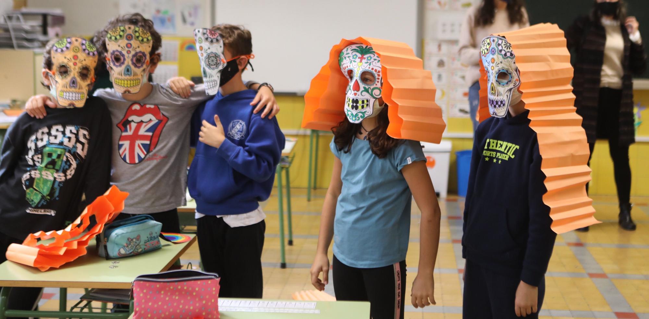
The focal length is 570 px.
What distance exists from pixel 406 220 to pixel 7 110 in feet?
13.3

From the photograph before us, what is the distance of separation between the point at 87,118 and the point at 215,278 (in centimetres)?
99

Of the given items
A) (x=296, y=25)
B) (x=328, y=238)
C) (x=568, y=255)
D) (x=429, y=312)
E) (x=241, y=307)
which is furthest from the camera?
(x=296, y=25)

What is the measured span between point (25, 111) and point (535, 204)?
1.80 m

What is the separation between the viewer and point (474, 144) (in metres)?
1.82

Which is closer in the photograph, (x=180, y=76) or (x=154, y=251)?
(x=154, y=251)

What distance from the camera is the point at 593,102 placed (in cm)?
405

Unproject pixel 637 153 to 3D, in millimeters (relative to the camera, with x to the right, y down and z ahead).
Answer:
(2957, -60, 5426)

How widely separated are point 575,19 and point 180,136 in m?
3.25

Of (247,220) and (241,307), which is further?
(247,220)

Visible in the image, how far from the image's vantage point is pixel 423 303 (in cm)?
173

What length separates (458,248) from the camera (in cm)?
392

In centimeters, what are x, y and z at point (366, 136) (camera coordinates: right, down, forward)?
(13, -7, 180)

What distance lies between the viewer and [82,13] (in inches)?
226

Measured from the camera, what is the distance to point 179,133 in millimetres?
2221

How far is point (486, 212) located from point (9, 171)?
170 cm

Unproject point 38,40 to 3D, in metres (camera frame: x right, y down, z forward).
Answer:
(-2.56, -1.06, 5.14)

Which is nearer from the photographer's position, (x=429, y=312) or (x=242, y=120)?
(x=242, y=120)

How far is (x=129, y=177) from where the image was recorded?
215 centimetres

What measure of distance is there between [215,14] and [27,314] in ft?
14.1

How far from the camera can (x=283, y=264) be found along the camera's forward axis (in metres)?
3.63

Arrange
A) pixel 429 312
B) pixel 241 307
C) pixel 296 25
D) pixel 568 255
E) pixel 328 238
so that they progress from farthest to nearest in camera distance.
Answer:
pixel 296 25 > pixel 568 255 > pixel 429 312 > pixel 328 238 > pixel 241 307

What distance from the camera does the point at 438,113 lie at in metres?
1.73
